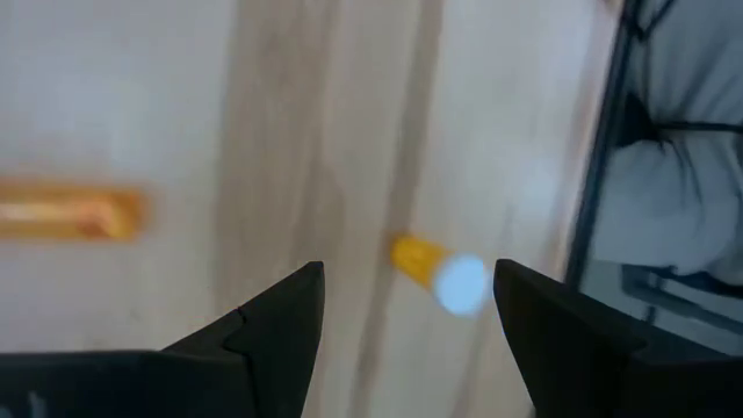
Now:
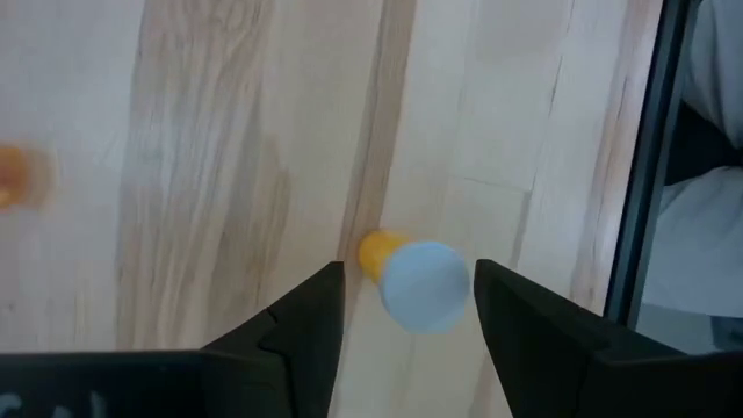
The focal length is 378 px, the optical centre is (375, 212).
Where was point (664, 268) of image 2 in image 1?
[603, 245]
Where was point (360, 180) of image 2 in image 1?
[394, 196]
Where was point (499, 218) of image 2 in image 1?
[493, 217]
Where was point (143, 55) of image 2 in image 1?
[226, 105]
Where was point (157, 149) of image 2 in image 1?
[241, 181]
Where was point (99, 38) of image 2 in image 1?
[190, 93]
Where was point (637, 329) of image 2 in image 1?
[584, 290]
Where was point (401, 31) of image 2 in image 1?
[423, 76]
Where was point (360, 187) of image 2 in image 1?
[394, 201]
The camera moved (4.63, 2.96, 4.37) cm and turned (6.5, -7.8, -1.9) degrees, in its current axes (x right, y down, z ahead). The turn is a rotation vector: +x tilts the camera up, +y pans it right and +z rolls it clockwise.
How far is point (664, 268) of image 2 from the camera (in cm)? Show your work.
In image 1: (603, 245)
Lens distortion: small
Without the rotation = (603, 245) rotated by (-6.5, 7.8, 1.9) degrees = (683, 304)
Shift in y = 304 − 268 = 36 px
Pixels from centre = 304 − 212 = 92 px
Depth = (focal length × move down − pixels from centre × move ahead) / shift = (378 × 2.96 − 92 × 4.37) / 36 = (1118.88 − 402.04) / 36 = 716.84 / 36 = 19.9 cm
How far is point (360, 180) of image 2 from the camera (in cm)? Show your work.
In image 1: (394, 196)
Lens distortion: small
Without the rotation = (394, 196) rotated by (-6.5, 7.8, 1.9) degrees = (446, 241)
Shift in x = 446 − 360 = 86 px
Pixels from centre = 446 − 375 = 71 px
Depth = (focal length × move right − pixels from centre × move ahead) / shift = (378 × 4.63 − 71 × 4.37) / 86 = (1750.14 − 310.27) / 86 = 1439.87 / 86 = 16.7 cm
